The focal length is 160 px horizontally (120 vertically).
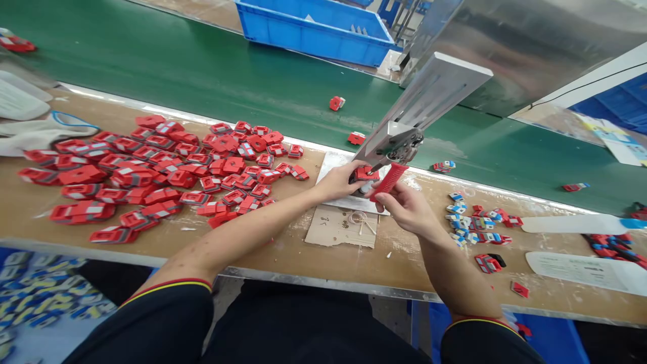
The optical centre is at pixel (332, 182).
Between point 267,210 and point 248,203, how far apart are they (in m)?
0.079

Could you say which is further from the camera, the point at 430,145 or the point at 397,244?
the point at 430,145

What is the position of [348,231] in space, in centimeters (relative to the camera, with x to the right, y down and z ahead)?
(3.6, 14.7, 36.0)

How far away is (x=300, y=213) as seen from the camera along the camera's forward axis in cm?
28.6

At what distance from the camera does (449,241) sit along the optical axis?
0.230 m

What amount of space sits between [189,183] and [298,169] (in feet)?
0.736

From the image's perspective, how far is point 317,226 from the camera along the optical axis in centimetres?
35.1

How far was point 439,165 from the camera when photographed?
51.1 centimetres

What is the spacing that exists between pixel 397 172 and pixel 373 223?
0.219 m

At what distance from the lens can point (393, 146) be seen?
252 mm

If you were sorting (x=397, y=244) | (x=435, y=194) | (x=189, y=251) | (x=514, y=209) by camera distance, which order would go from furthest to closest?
(x=514, y=209), (x=435, y=194), (x=397, y=244), (x=189, y=251)

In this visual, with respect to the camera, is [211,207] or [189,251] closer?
[189,251]

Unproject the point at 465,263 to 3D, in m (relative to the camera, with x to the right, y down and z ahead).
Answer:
(0.196, 0.157, 0.233)

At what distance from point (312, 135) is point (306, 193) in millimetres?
309

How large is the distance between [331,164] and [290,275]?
1.077ft

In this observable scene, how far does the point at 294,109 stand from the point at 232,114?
0.606ft

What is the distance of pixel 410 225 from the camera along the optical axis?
225mm

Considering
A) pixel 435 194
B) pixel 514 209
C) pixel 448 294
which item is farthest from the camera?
pixel 514 209

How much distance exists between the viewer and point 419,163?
53.6cm

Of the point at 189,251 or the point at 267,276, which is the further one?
the point at 267,276

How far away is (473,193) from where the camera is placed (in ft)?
1.526

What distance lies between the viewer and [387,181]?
9.13 inches

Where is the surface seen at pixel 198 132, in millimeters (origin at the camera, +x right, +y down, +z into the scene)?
(-354, -176, 416)
